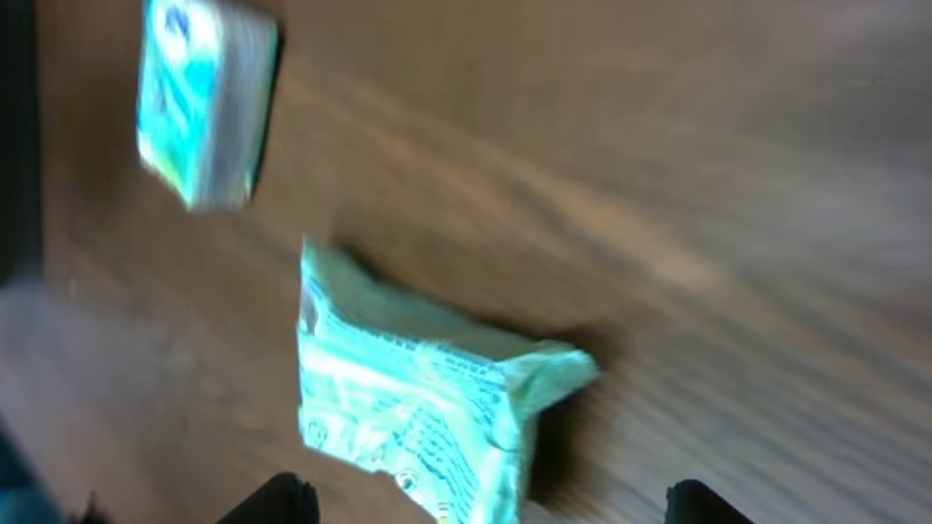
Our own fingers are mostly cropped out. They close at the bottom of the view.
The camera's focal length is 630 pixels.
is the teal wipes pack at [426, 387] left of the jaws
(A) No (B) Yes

B

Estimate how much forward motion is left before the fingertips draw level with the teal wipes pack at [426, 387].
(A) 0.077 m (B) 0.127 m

A

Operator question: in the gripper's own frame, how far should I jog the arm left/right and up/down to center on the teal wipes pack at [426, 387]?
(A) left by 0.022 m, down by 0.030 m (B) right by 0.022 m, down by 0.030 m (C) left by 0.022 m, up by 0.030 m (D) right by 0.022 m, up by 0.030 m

A

